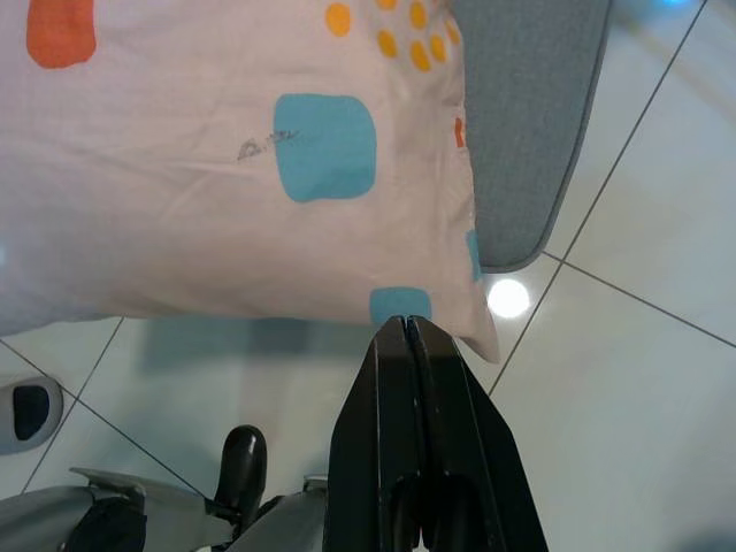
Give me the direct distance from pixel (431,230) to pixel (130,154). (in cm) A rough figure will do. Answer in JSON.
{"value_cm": 14}
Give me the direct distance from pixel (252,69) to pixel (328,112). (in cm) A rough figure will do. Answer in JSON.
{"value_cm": 4}
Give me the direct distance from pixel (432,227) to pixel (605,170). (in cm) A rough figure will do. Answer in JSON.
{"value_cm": 56}
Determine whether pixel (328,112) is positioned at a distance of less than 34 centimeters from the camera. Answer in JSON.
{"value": true}
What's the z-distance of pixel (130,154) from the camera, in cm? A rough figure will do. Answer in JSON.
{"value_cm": 20}
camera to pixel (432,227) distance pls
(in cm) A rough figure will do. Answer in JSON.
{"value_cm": 22}
